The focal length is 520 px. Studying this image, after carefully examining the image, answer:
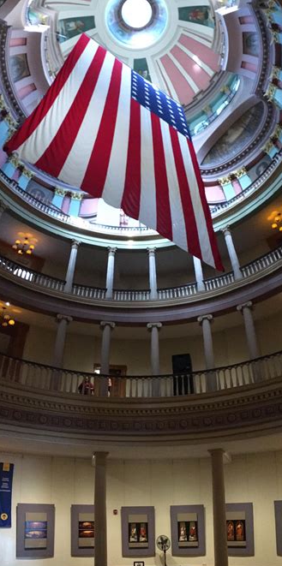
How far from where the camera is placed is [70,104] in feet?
36.5

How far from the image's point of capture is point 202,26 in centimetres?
2361

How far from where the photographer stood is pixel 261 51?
18.2 metres

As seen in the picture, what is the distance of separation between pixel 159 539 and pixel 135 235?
11472 millimetres

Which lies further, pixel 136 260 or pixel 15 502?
pixel 136 260

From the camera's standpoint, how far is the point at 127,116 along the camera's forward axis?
11507 millimetres

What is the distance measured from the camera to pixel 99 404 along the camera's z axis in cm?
1643

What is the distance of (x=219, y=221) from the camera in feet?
66.3

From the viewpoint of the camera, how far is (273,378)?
14.8 m

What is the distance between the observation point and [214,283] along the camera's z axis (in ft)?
65.1

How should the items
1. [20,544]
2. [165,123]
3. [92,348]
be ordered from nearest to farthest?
[165,123], [20,544], [92,348]

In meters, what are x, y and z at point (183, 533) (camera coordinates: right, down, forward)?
(1.49, 8.86, 18.72)

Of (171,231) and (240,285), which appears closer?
(171,231)

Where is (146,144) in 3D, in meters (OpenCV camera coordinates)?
(0.11, -3.08, 11.26)

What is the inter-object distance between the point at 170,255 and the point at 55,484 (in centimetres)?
983

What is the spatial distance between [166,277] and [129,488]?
347 inches

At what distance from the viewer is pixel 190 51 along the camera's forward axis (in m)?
24.6

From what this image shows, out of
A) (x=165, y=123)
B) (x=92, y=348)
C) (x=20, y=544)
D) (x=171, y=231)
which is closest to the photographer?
(x=171, y=231)

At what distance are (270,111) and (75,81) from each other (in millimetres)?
10547

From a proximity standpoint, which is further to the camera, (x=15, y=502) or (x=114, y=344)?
(x=114, y=344)

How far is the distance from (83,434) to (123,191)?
8.84 metres

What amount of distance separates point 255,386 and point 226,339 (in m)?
5.70

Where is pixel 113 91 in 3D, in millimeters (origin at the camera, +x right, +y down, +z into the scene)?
(-635, -4456, 11739)
